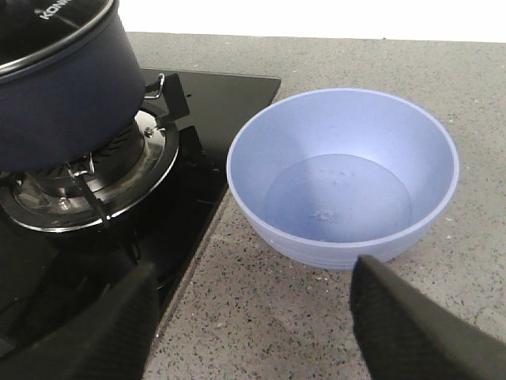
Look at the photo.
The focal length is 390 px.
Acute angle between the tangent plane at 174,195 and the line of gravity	88°
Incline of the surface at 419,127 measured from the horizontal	58°
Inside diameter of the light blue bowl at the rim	13.9cm
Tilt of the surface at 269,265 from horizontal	0°
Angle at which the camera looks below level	48°
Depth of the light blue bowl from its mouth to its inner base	6.5cm
